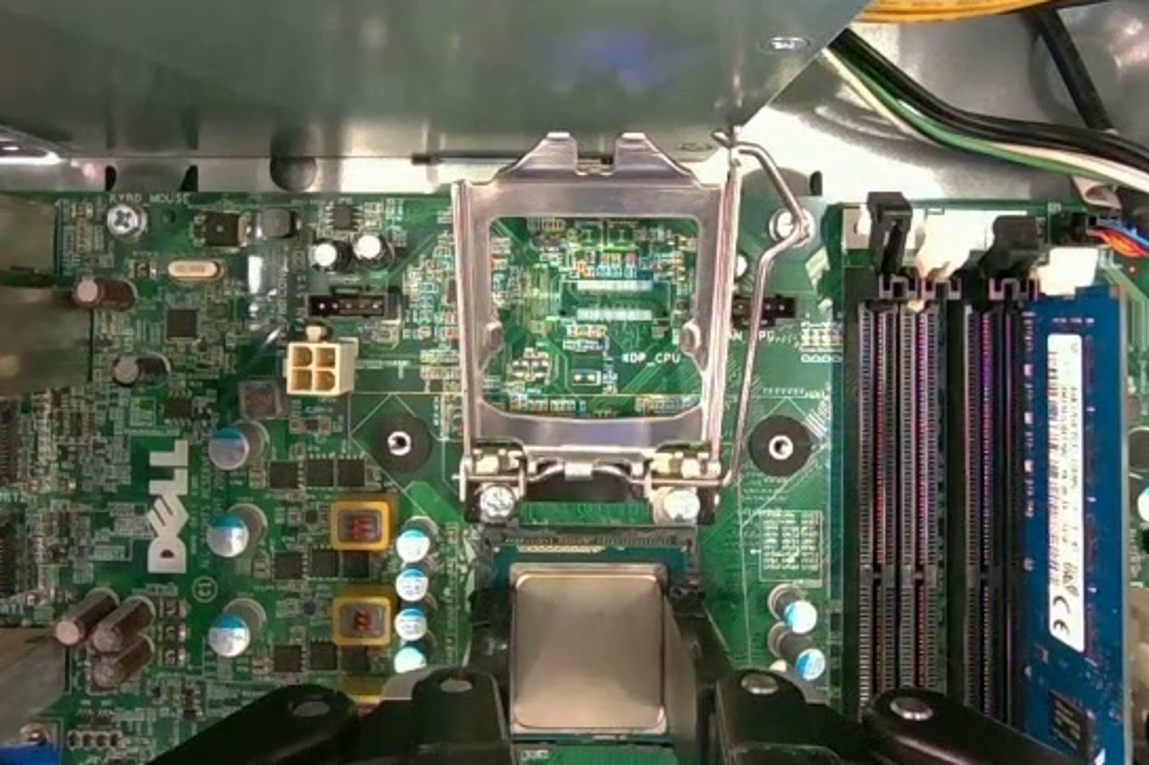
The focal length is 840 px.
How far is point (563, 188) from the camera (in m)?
0.139
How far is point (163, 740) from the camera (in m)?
0.164
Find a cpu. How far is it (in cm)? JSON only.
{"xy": [589, 643], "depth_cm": 15.8}
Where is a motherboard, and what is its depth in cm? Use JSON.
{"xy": [182, 327], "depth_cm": 16.7}
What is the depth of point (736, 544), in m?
0.165
